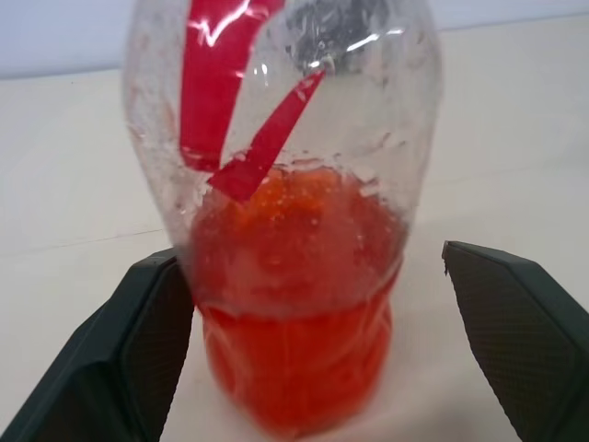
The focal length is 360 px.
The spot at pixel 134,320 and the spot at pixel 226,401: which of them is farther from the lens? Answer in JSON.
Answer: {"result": "spot at pixel 226,401"}
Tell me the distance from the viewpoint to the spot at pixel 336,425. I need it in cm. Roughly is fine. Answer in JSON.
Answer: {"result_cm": 11}
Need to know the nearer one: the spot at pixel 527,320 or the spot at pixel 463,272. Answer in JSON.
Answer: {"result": "spot at pixel 527,320"}
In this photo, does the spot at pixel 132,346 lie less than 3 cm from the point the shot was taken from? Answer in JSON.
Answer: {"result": false}
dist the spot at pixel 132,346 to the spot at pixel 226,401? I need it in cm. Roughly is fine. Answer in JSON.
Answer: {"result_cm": 6}
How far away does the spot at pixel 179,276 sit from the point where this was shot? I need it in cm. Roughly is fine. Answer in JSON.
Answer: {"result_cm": 8}
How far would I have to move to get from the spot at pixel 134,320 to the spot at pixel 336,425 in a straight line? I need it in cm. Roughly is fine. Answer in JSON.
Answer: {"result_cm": 8}
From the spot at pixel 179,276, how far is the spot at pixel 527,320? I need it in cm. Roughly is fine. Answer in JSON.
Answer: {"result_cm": 7}
